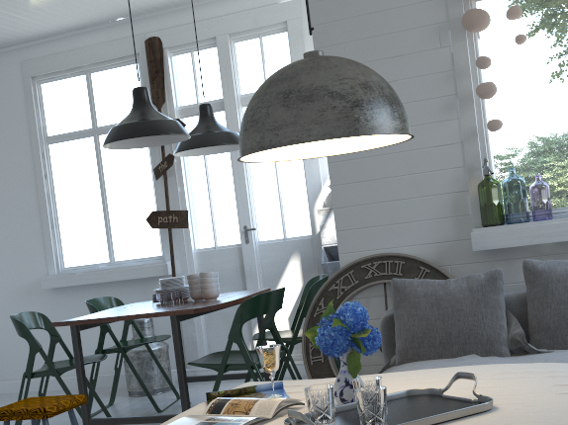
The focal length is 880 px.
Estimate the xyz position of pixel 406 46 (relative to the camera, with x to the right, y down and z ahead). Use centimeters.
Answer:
(75, -102, 556)

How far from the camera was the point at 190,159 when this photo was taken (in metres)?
8.69

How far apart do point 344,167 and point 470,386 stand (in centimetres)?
281

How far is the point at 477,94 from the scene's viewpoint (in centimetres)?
528

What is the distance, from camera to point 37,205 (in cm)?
920

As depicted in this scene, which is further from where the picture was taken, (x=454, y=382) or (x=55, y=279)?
(x=55, y=279)

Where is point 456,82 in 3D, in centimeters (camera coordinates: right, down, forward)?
(105, -79, 545)

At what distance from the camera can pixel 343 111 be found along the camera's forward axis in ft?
8.97

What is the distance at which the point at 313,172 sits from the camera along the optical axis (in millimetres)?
8198

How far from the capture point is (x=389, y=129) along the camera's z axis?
2.79 m

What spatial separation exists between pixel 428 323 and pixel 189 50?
4715mm

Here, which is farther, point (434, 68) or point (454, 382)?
point (434, 68)

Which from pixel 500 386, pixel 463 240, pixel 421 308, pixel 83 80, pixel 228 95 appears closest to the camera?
pixel 500 386

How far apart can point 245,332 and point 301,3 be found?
3.15 meters

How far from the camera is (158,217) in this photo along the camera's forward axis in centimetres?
850

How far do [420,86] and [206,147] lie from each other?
9.21 ft

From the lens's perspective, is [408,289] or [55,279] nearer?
[408,289]

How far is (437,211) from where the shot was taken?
5508 millimetres

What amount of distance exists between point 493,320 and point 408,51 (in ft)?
5.91

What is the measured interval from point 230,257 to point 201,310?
113 inches

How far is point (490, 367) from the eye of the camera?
11.1 feet

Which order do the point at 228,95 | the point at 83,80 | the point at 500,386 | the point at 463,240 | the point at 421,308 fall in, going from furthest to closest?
1. the point at 83,80
2. the point at 228,95
3. the point at 463,240
4. the point at 421,308
5. the point at 500,386

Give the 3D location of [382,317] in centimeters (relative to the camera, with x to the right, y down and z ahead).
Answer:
(58, 62, 514)
